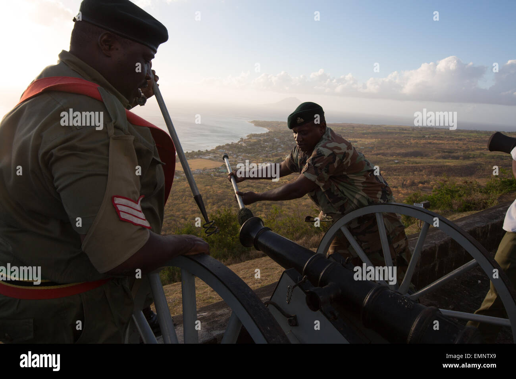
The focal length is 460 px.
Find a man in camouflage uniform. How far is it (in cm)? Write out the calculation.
Pixel: (336, 187)
Opposite edges: (288, 116), (404, 270)
Apparent size = √((404 - 288)² + (270 - 116)²) = 193 px
Physical size ≈ 120.2 cm
Distance from the camera = focal length · physical size / apparent size = 460 · 120.2 / 193 = 286.5 cm
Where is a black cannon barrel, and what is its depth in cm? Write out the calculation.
Pixel: (357, 293)
Opposite edges: (240, 231), (479, 341)
Apparent size = √((479 - 240)² + (341 - 231)²) = 263 px
Physical size ≈ 108.5 cm
Distance from the camera = focal length · physical size / apparent size = 460 · 108.5 / 263 = 189.8 cm
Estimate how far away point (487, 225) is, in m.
4.04
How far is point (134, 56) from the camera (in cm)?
164.5
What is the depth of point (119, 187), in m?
1.38
